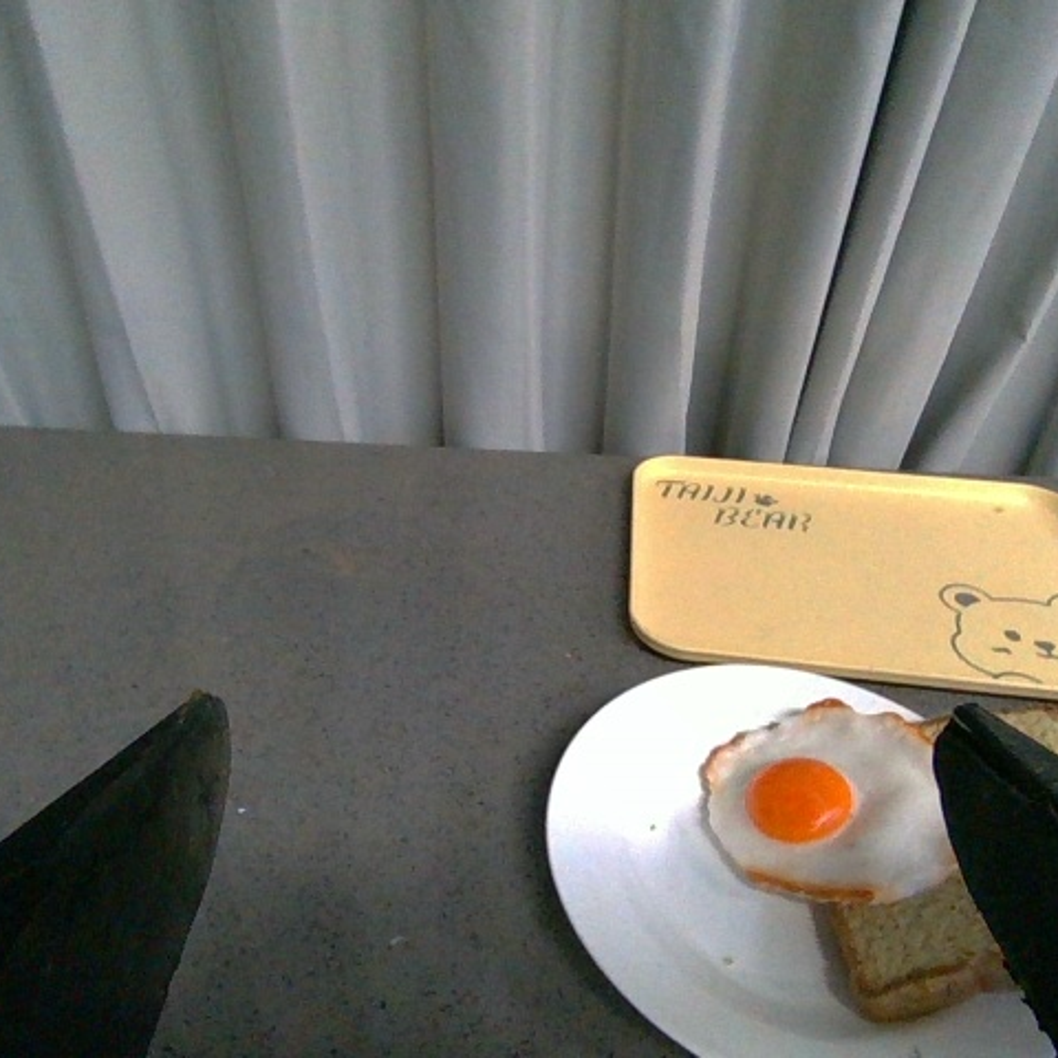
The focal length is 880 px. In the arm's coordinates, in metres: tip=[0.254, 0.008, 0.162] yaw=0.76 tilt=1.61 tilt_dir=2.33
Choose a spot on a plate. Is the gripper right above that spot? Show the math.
Plate: pixel (644, 880)
Where the gripper would land: below the image
Gap right in the image ≈ 0.057 m
Gap up in the image ≈ 0.172 m
Image right, in the arm's axes = (cos(yaw), sin(yaw)) = (cos(0.76), sin(0.76)) = (0.725, 0.689)
Image up, in the arm's axes = (-sin(yaw), cos(yaw)) = (-0.689, 0.725)
Move = gap right * image right + gap up * image up = 0.057 * (0.725, 0.689) + 0.172 * (-0.689, 0.725) = (-0.077, 0.164) m
Goal = tip + move = (0.254, 0.008) + (-0.077, 0.164) = (0.177, 0.172) m
Distance to move = sqrt((-0.077)^2 + 0.164^2) = 0.181 m
Lined up (within 0.02 m)? 0.181 >= 0.02, so no
